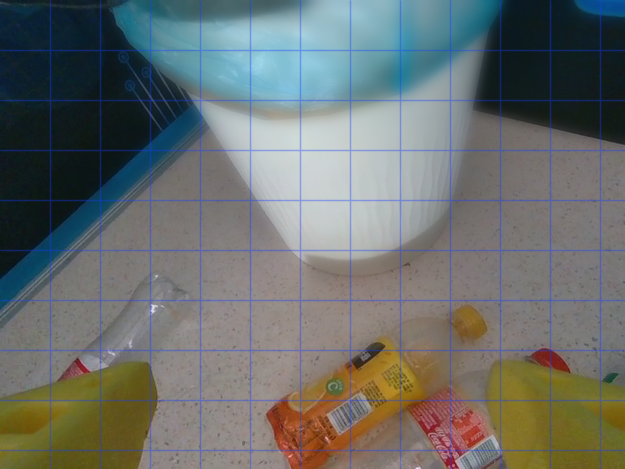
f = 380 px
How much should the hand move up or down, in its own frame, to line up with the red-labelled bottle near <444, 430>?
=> Down: 6.9 in.
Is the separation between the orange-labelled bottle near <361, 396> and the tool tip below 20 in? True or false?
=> True.
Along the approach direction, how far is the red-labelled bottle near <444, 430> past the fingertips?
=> 4.7 in.
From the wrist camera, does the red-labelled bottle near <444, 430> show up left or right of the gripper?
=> Right.
